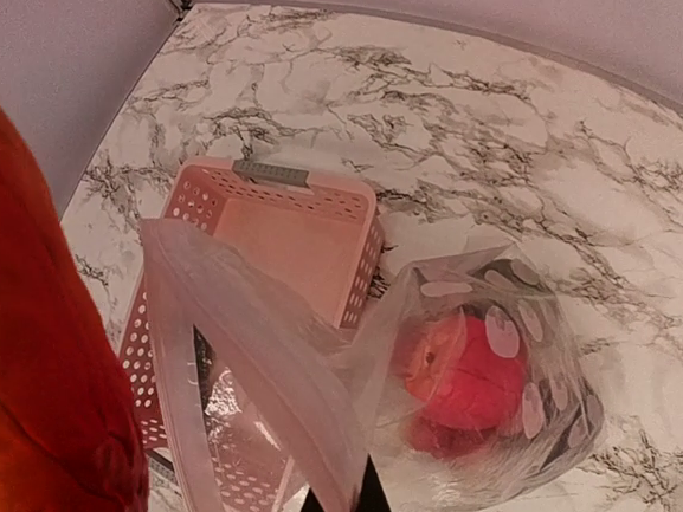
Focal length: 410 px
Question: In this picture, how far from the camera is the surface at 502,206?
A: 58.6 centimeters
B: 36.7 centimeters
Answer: B

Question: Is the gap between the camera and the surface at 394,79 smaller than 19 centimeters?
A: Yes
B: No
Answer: B

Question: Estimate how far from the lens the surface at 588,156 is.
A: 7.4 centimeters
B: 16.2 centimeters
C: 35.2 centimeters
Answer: C

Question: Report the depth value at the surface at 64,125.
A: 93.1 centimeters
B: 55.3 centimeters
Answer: B

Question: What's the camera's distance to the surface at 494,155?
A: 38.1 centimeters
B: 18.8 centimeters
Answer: A

